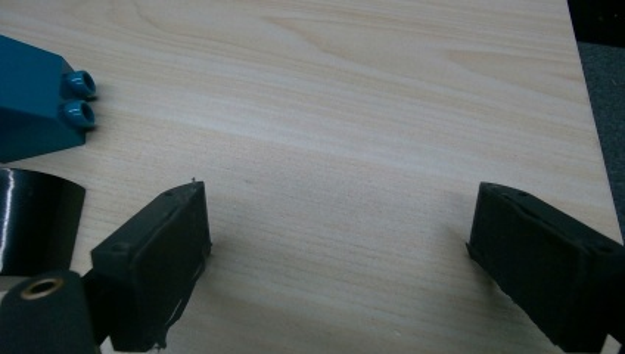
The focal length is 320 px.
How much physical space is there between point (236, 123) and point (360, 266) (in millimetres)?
71

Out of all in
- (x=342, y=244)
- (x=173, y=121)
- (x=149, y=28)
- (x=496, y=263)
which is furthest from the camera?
(x=149, y=28)

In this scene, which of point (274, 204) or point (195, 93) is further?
point (195, 93)

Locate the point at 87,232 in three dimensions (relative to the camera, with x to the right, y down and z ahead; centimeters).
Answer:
(-7.4, 1.8, 10.5)

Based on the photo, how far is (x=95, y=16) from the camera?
0.158 m

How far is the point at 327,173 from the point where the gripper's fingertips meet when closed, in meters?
0.009

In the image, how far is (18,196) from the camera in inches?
3.68

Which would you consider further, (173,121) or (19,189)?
(173,121)

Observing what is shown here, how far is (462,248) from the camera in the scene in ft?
0.334

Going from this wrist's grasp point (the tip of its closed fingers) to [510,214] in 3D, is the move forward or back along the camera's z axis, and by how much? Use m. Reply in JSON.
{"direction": "back", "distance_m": 0.038}

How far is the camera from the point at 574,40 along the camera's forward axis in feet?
0.485

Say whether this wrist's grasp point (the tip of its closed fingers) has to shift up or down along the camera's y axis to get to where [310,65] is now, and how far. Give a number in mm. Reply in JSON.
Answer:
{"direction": "up", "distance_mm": 55}

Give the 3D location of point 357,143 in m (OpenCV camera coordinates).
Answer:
(0.017, -0.012, 0.121)

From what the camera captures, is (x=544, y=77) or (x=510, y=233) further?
(x=544, y=77)

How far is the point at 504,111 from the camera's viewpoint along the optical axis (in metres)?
0.128

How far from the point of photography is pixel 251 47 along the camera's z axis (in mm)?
147

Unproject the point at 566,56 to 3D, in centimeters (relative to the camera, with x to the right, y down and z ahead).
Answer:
(11.4, -5.4, 14.3)

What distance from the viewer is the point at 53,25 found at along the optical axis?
0.155 metres

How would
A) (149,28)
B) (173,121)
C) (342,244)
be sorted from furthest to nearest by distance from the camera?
(149,28), (173,121), (342,244)

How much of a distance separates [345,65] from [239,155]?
0.205ft

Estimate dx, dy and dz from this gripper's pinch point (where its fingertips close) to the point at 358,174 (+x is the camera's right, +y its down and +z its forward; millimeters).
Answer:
(8, -7, 2)

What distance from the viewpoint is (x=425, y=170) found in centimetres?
11.5

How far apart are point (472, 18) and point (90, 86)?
175 mm

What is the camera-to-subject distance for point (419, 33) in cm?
15.1

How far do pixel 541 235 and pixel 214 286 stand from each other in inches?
3.37

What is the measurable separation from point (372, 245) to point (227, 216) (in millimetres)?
49

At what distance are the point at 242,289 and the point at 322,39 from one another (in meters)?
0.114
